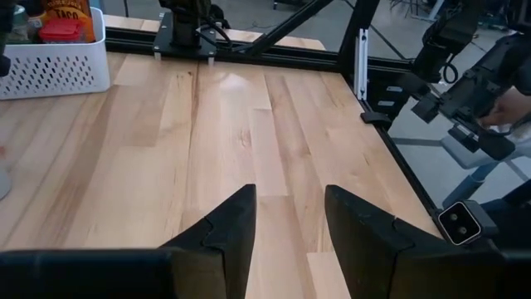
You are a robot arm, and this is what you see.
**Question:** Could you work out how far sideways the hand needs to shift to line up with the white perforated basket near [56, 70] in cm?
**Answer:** 31.7 to the left

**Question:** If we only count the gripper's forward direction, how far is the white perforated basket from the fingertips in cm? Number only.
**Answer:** 30.4

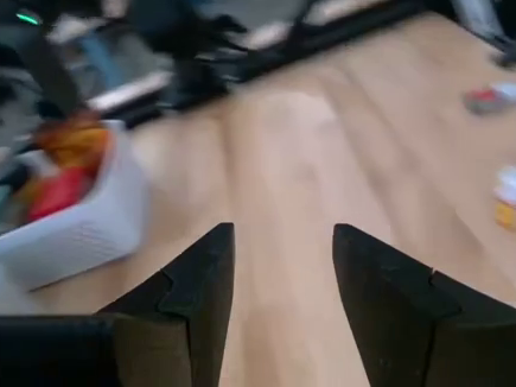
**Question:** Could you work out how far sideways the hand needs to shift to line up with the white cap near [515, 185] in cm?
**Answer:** 16.8 to the right

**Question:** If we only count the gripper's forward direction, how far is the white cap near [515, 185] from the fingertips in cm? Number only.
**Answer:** 14.5

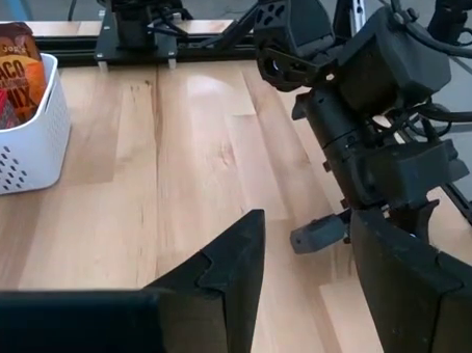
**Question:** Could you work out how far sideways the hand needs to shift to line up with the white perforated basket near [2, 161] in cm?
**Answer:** 26.8 to the left

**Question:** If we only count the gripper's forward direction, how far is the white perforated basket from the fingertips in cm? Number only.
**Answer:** 19.6

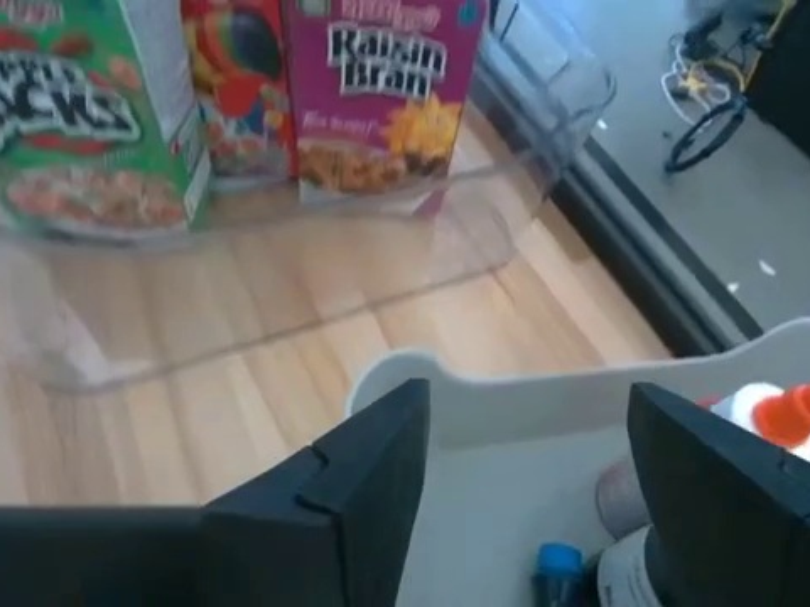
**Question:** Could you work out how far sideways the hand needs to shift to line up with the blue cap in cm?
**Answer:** 1.4 to the right

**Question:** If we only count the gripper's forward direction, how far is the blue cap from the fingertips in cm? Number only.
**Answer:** 5.9

